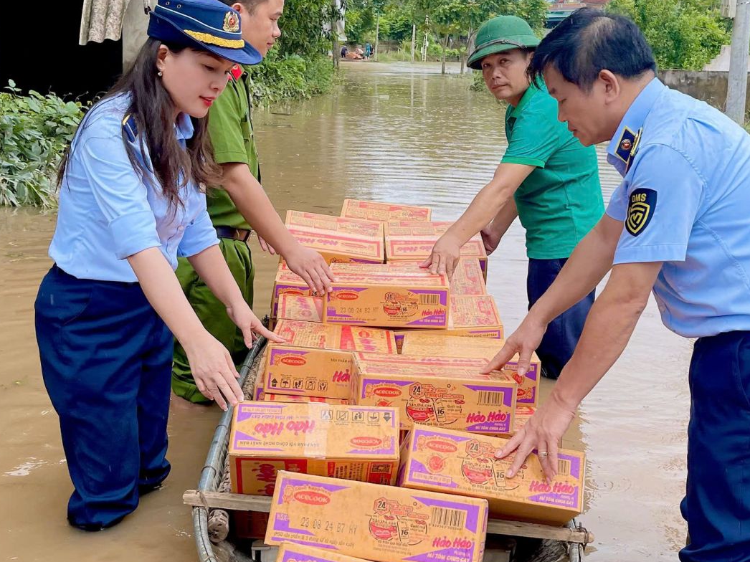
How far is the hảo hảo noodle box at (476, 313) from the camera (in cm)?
376.4
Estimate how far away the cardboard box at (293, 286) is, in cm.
377.9
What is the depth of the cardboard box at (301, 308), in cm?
370.1
